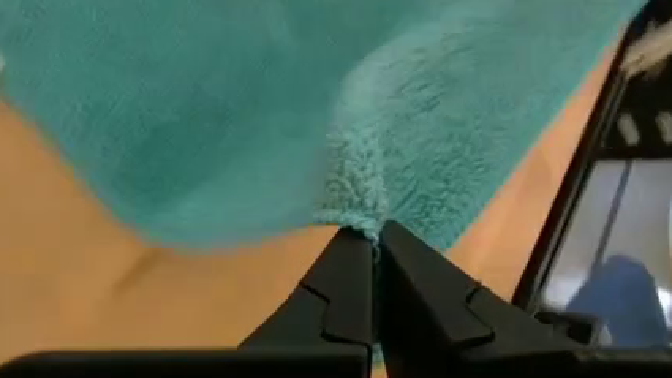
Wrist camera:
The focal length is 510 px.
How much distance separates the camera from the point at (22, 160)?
17.4 cm.
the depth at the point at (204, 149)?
22.0 cm.
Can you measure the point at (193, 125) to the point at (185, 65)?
2.6 cm.
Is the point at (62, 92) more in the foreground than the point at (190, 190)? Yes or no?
Yes.
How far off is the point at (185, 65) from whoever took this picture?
21.4 cm.
